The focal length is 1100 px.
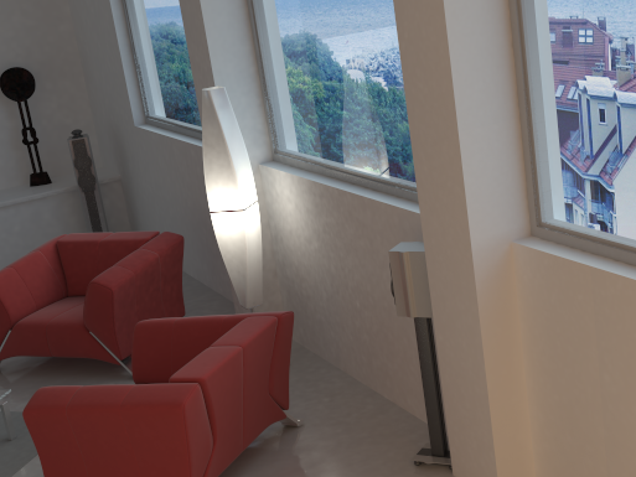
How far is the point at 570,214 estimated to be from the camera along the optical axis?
175 inches

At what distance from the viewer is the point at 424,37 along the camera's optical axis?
14.7 feet

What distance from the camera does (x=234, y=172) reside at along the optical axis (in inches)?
257

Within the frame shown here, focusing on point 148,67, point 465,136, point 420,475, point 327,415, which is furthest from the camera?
point 148,67

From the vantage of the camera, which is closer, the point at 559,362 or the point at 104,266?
the point at 559,362

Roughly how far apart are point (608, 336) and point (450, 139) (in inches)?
40.1

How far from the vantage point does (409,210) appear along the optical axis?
17.8ft

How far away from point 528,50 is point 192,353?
2.47m

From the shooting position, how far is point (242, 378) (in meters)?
5.31

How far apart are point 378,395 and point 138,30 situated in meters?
4.39

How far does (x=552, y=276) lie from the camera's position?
4439 millimetres

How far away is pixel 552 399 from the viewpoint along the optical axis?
466 cm

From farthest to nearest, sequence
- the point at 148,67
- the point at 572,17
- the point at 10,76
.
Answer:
1. the point at 10,76
2. the point at 148,67
3. the point at 572,17

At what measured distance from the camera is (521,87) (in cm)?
449

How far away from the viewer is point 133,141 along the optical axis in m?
9.78

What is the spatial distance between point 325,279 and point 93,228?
4.20m

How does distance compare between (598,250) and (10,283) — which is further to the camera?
(10,283)

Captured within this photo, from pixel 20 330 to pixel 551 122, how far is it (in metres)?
4.25

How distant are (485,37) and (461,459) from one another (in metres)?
1.97

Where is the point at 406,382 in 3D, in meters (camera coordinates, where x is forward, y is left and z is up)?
(5.93, -0.48, -0.78)

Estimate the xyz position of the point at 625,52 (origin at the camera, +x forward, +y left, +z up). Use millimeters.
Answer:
(3916, -1098, 664)

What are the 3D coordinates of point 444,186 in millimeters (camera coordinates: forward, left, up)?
(4644, -535, 220)

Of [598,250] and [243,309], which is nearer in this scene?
[598,250]
